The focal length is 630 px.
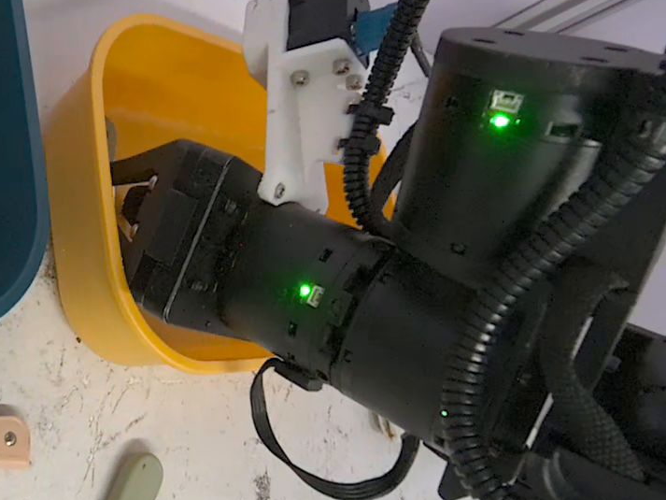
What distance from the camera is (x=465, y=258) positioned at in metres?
0.21

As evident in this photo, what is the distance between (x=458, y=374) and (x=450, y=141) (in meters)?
0.06

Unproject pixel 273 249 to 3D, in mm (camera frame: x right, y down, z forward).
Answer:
(-25, 0, 249)

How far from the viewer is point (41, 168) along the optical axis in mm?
226

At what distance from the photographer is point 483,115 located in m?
0.19

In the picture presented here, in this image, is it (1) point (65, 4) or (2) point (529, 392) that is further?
(1) point (65, 4)

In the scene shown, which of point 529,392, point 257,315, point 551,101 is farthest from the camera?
point 257,315

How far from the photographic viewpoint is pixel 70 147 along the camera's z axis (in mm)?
271

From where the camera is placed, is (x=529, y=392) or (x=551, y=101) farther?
(x=529, y=392)

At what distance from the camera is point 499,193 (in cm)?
19.5

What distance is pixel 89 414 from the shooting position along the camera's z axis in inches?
11.41

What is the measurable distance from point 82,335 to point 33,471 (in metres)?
0.07

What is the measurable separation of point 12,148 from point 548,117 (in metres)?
0.18

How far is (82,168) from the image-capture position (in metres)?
0.26

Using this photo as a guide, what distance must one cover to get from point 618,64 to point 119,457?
0.25m

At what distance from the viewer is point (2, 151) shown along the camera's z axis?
0.761 feet

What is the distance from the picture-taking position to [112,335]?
0.27 m

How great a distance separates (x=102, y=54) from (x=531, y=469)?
0.22m

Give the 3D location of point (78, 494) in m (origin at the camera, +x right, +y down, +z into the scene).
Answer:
(-0.119, 0.110, 0.275)

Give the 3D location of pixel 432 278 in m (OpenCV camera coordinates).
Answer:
(0.028, 0.009, 0.224)

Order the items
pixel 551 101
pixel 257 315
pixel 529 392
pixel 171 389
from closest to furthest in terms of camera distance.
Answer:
1. pixel 551 101
2. pixel 529 392
3. pixel 257 315
4. pixel 171 389
